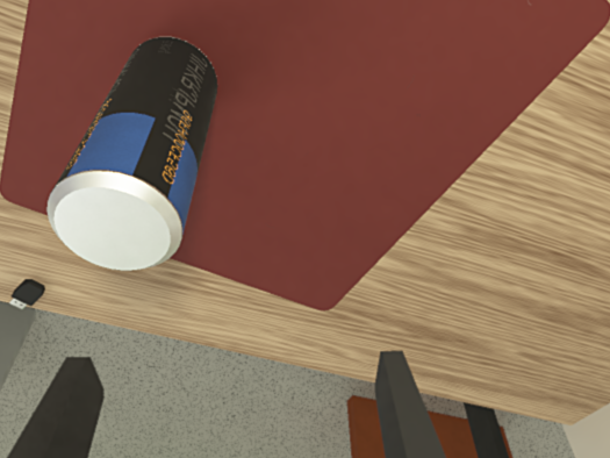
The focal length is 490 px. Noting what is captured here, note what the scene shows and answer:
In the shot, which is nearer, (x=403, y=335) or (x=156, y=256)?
(x=156, y=256)

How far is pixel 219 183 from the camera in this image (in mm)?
343

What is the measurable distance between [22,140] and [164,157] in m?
0.178

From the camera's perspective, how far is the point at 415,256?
1.303ft

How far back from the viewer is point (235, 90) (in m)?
0.296

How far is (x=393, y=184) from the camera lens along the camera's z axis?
34.7 centimetres

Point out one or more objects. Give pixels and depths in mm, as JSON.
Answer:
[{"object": "can", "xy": [138, 159], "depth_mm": 187}, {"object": "plug", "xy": [27, 293], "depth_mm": 409}]

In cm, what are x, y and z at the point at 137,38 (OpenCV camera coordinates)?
(-9.4, -10.7, 27.4)

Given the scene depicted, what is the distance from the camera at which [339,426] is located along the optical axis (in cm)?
261.9

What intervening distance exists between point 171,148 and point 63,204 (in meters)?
0.049

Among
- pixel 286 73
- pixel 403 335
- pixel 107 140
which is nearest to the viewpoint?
pixel 107 140

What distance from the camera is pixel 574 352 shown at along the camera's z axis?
493 mm

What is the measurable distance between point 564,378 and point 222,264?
383 mm

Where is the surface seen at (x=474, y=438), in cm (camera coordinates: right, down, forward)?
(50.8, 63.0, 149.4)

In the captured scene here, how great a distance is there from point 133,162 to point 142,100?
4.5 centimetres

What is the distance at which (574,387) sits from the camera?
0.538m

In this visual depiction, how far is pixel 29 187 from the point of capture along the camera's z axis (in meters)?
0.343
